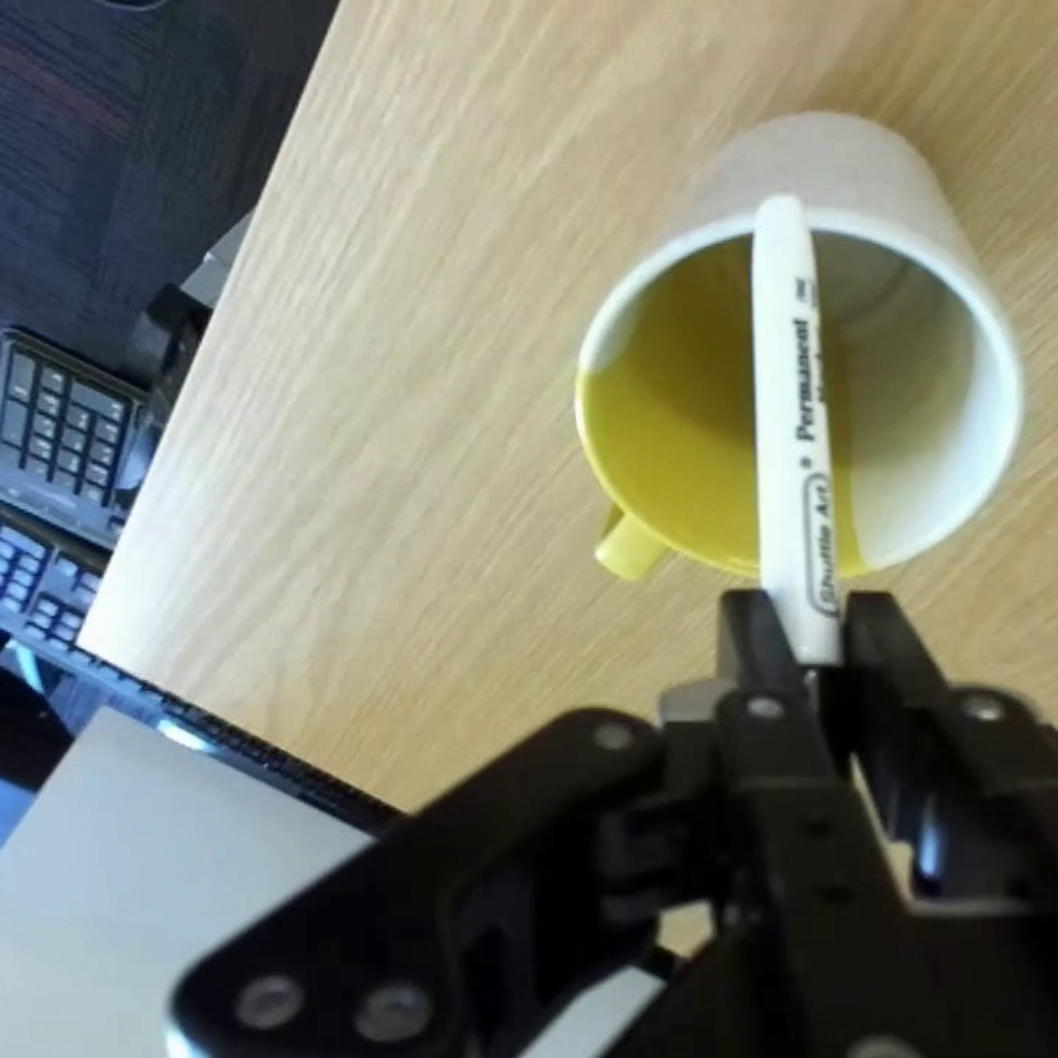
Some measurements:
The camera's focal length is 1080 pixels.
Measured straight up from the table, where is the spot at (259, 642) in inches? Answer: It's 0 inches up.
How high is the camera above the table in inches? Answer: It's 12 inches up.
